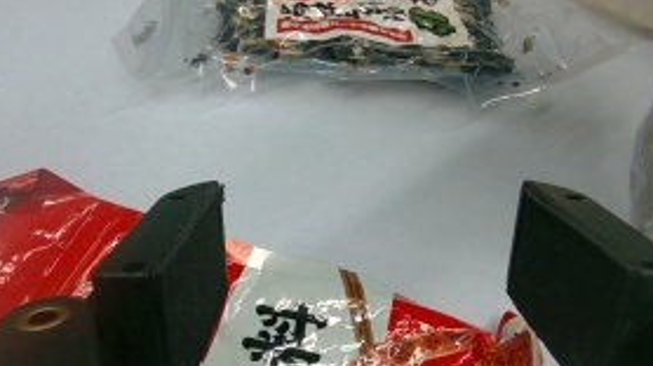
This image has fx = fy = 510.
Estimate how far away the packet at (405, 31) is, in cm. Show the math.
Physical size ≈ 30.8 cm
Endpoints: (120, 31), (588, 31)
Apparent size = 588 - 120 = 468 px
Distance = focal length · physical size / apparent size = 510 · 30.8 / 468 = 33.6 cm
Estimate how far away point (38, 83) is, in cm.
25.8
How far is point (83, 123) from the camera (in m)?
0.243
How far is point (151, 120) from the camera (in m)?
0.249
